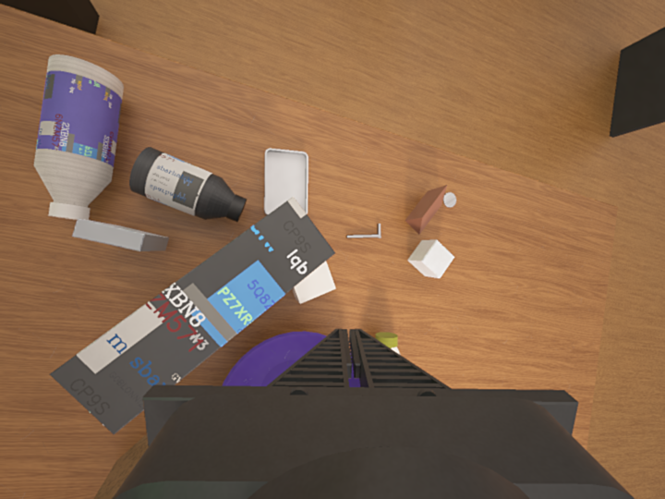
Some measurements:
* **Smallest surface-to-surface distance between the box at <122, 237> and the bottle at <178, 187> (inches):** 1.3 inches
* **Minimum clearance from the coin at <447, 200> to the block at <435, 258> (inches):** 2.7 inches
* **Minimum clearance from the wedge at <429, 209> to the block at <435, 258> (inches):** 0.4 inches
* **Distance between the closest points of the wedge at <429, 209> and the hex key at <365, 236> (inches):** 1.6 inches
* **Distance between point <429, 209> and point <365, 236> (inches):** 3.8 inches
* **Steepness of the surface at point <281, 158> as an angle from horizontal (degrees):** 1 deg
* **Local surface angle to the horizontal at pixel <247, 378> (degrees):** 40 deg
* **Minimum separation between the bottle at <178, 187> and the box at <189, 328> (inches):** 0.8 inches
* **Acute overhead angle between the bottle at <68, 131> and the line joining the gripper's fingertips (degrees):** 85 deg
